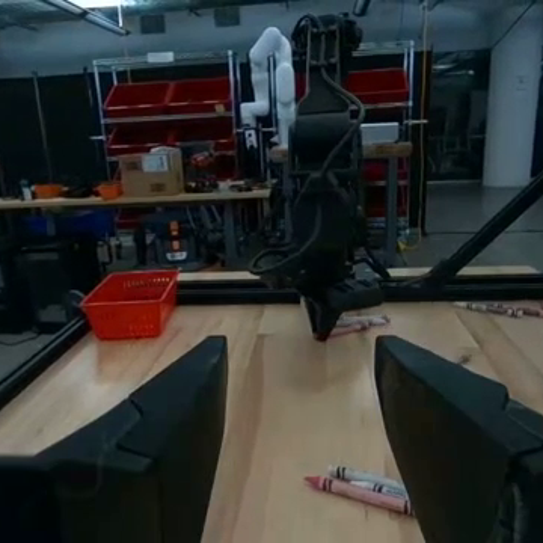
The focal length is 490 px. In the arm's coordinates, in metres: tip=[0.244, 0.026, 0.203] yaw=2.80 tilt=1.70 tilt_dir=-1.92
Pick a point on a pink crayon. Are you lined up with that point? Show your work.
Pink crayon: pixel (329, 484)
Spot straight below the gripper: below the image
Gap right in the image ≈ 0.025 m
Gap up in the image ≈ 0.228 m
Image right, in the arm's axes = (cos(yaw), sin(yaw)) = (cos(2.80), sin(2.80)) = (-0.942, 0.335)
Image up, in the arm's axes = (-sin(yaw), cos(yaw)) = (-0.335, -0.942)
Move = gap right × image right + gap up × image up = 0.025 × (-0.942, 0.335) + 0.228 × (-0.335, -0.942) = (-0.100, -0.206) m
New position = tip + move = (0.244, 0.026) + (-0.100, -0.206) = (0.144, -0.180) m
Distance to move = √((-0.100)² + (-0.206)²) = 0.229 m
Lined up (within 0.02 m)? 0.229 ≥ 0.02, so no
